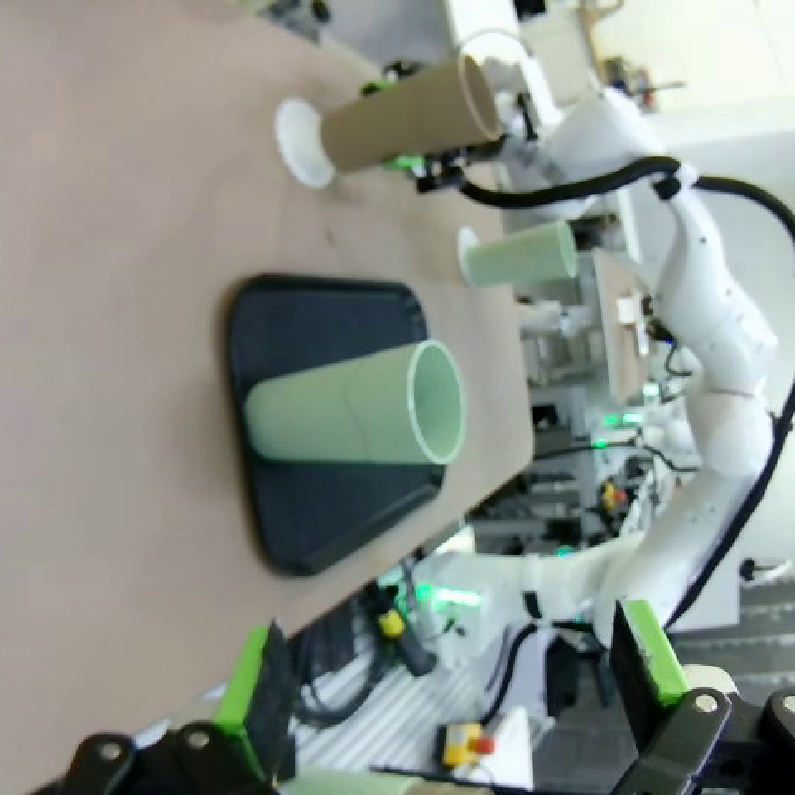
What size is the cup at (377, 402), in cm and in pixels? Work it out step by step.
Physical size ~ 17.2 cm
Edges: (245, 402), (464, 402)
Apparent size = 464 - 245 = 219 px
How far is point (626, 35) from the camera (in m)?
3.304
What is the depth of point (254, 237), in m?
0.502
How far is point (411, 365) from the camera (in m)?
0.390
